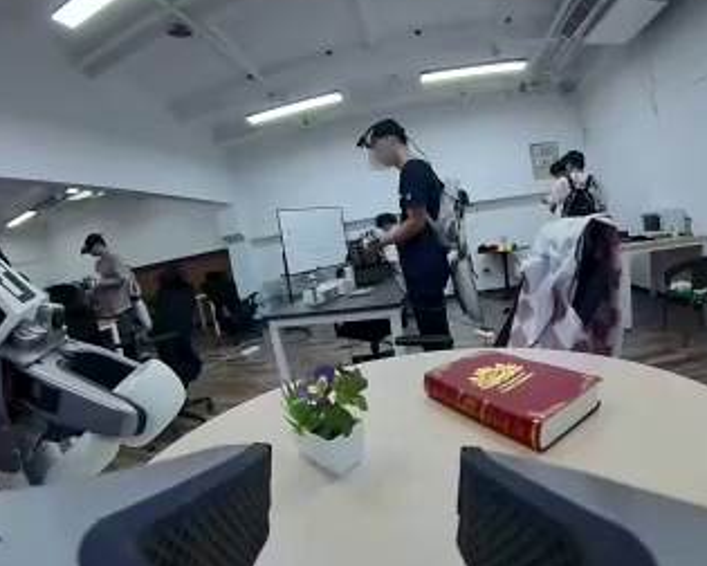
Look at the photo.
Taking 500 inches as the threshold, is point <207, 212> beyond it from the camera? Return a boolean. False
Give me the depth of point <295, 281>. I'd estimate 4.783 meters.
